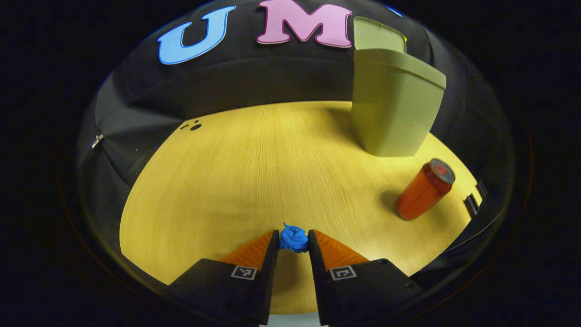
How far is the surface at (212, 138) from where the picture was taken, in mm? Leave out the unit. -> 404
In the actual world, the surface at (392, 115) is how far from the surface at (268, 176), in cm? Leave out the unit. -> 29.3
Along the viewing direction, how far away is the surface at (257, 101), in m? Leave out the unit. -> 0.556
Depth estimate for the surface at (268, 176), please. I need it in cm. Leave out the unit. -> 27.8
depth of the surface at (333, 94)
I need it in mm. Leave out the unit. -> 549
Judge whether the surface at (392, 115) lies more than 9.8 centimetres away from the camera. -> Yes
